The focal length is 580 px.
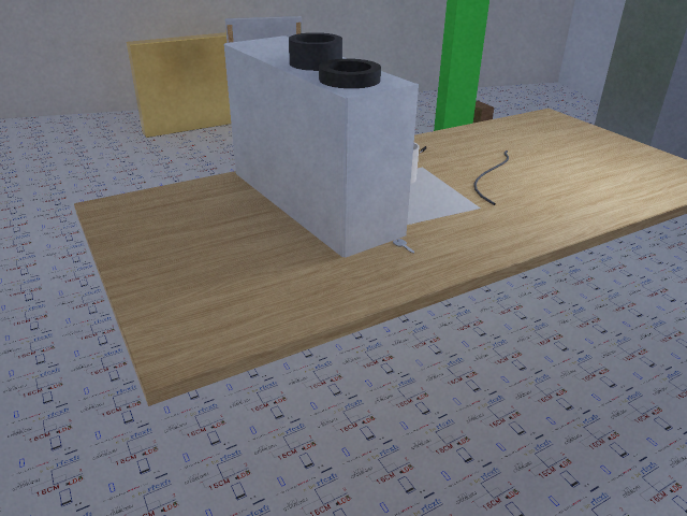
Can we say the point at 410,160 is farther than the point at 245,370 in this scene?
Yes

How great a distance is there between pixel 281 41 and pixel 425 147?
0.496 metres

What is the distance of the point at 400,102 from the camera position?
102.3 centimetres

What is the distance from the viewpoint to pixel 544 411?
191.1cm

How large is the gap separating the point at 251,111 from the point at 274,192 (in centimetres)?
18.3

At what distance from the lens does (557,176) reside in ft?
4.767

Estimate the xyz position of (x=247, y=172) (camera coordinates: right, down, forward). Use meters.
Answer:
(-0.229, -0.203, 1.379)

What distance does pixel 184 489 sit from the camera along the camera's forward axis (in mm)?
1643

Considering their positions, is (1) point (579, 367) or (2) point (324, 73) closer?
(2) point (324, 73)

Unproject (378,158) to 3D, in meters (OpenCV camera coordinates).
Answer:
(0.063, -0.181, 1.052)

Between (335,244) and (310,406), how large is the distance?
0.945 metres

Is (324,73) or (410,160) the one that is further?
(410,160)

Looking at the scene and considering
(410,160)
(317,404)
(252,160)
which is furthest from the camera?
(317,404)

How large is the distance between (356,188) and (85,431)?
131.1 cm

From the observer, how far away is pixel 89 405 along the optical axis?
1903mm

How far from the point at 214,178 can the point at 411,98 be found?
588 millimetres

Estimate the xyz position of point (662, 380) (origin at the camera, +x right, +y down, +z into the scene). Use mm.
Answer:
(1127, 430, 2041)

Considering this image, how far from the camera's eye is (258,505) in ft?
5.259

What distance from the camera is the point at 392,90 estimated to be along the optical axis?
1.000 metres

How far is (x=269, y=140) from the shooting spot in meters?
1.229

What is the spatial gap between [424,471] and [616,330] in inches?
41.86

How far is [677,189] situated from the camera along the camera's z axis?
4.589 feet

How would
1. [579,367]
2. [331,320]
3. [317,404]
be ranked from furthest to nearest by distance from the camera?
[579,367], [317,404], [331,320]
